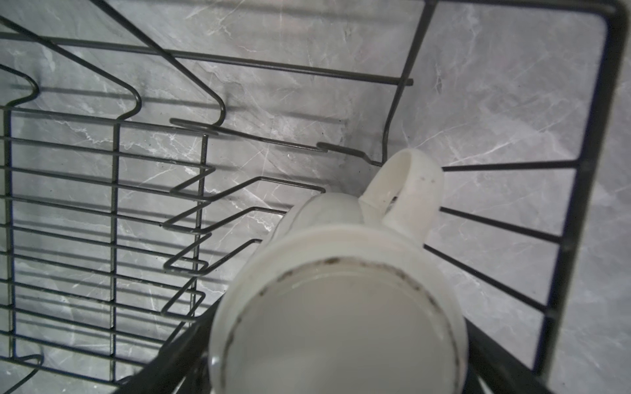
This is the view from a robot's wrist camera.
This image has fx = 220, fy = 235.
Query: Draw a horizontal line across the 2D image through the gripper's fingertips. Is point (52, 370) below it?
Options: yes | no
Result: yes
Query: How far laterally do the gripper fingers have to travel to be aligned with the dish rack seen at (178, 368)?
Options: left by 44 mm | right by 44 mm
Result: left by 44 mm
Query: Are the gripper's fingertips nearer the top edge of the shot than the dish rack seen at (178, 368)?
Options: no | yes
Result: yes
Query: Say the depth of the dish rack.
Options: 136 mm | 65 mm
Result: 65 mm
